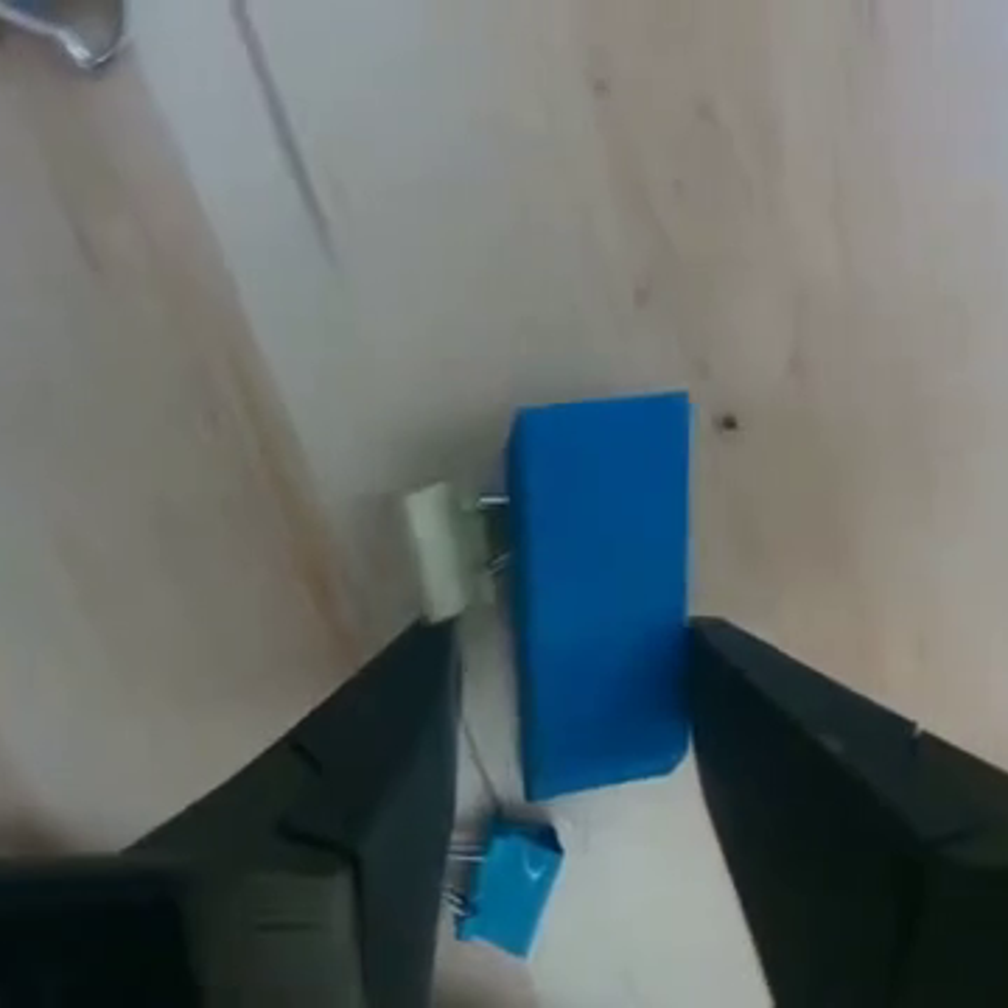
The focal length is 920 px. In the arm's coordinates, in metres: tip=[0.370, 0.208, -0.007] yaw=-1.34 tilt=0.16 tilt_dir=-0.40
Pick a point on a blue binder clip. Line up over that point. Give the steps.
Blue binder clip: pixel (600, 583)
Going straight down, the gripper lands at: (592, 660)
Gap right in the image ≈ -0.001 m
Gap up in the image ≈ 0.013 m
Image right, in the arm's axes = (cos(yaw), sin(yaw)) = (cos(-1.34), sin(-1.34)) = (0.229, -0.973)
Image up, in the arm's axes = (-sin(yaw), cos(yaw)) = (0.973, 0.229)
Move = gap right * image right + gap up * image up = -0.001 * (0.229, -0.973) + 0.013 * (0.973, 0.229) = (0.012, 0.004) m
Target = tip + move = (0.370, 0.208) + (0.012, 0.004) = (0.382, 0.212) m
Length of the move = sqrt(0.012^2 + 0.004^2) = 0.013 m
Lined up before moving (within 0.02 m)? 0.013 < 0.02, so yes
